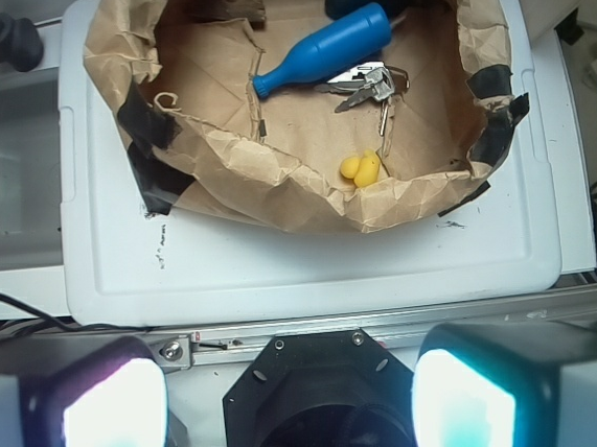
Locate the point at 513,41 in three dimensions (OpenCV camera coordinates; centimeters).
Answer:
(19.1, -16.1, 29.9)

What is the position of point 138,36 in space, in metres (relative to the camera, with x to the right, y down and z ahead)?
(-0.095, -0.113, 0.198)

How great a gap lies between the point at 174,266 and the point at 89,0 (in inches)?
10.01

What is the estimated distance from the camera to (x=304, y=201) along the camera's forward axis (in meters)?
0.169

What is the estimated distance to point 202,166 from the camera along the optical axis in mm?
175

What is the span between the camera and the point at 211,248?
0.902ft

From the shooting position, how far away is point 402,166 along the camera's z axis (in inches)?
11.26

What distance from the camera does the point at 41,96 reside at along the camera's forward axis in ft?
0.921

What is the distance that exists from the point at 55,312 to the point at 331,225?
0.247 metres

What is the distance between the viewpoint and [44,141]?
0.278 m

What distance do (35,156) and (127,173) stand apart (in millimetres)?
88

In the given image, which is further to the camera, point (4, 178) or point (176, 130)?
point (4, 178)

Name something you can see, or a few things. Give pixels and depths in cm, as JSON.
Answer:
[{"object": "yellow duck", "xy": [360, 169], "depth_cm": 26.4}]

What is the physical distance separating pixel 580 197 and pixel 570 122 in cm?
6.8

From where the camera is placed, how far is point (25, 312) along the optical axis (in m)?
0.263

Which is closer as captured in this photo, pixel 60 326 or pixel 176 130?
pixel 176 130

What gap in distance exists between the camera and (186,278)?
0.892 ft

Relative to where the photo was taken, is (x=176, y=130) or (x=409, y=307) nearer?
(x=176, y=130)
